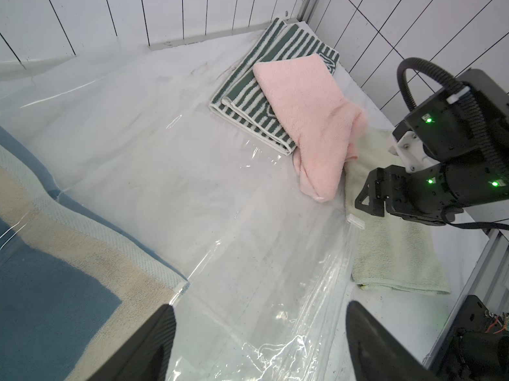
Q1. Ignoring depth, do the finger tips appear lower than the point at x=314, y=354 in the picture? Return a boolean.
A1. False.

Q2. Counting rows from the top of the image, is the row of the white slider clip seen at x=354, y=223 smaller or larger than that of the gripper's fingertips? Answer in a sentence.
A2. The row number is smaller for the white slider clip seen at x=354, y=223.

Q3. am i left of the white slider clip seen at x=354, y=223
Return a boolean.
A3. true

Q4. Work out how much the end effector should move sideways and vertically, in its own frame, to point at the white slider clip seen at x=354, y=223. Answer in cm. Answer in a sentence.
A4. Go 19.5 cm to the right and 14.9 cm down.

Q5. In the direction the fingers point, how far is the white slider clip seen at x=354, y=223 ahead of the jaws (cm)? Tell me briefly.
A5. About 26.6 cm along the axis.

